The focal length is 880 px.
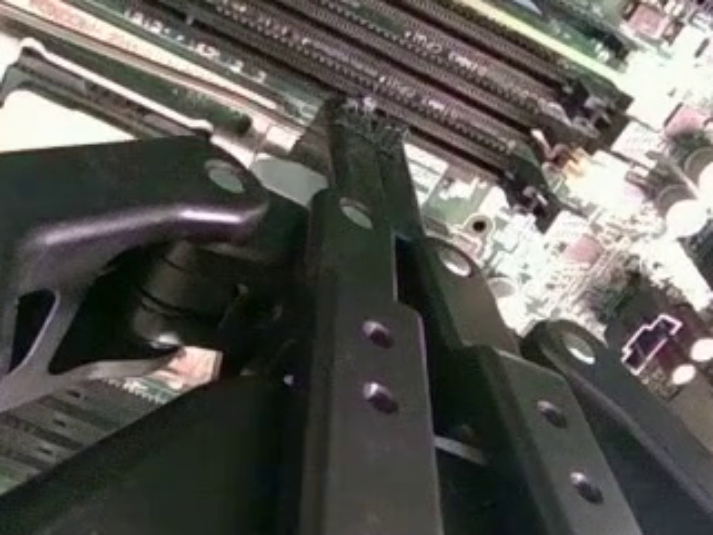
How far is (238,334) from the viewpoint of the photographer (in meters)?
0.113

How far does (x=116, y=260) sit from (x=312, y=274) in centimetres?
2.4

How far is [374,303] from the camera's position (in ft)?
0.330

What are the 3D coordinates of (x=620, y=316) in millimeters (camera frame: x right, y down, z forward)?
(57, 10, 198)

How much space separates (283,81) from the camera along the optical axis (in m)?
0.167

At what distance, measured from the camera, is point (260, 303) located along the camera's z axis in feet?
0.370

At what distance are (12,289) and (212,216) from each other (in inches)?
1.25

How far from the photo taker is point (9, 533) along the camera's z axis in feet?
0.205

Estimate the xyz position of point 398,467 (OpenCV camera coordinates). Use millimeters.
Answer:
(4, 17, 78)

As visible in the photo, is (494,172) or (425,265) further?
(494,172)

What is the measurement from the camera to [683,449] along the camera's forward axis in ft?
0.355

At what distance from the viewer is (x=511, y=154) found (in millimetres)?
179

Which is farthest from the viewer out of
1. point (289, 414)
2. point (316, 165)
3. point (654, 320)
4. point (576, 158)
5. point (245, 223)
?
point (654, 320)

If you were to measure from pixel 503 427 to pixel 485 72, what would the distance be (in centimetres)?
9.5

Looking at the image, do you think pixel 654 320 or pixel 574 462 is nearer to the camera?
pixel 574 462

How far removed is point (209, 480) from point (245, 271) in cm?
3.9

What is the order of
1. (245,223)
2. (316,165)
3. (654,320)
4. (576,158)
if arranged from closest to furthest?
(245,223) < (316,165) < (576,158) < (654,320)

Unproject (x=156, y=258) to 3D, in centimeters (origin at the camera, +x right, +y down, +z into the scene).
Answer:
(-2.5, -0.1, 10.7)

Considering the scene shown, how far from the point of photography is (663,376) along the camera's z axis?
0.689ft

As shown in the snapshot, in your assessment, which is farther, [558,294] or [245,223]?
[558,294]

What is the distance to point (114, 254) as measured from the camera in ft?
0.325

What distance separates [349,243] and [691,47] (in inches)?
3.66

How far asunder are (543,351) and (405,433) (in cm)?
3.9
